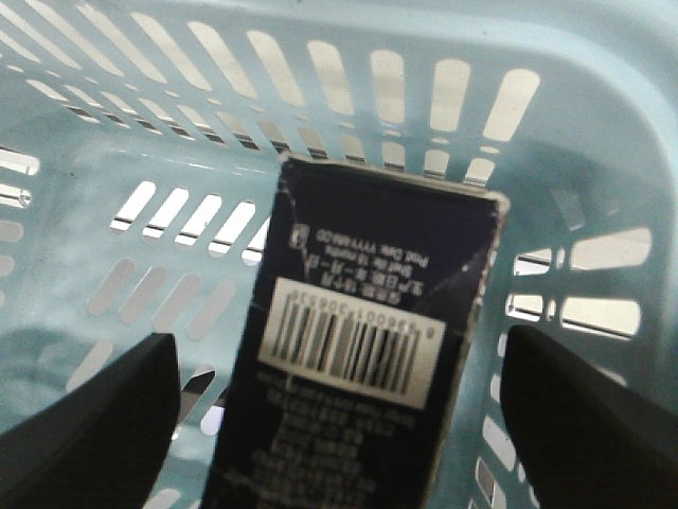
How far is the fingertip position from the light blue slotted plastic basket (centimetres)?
~14.8 cm
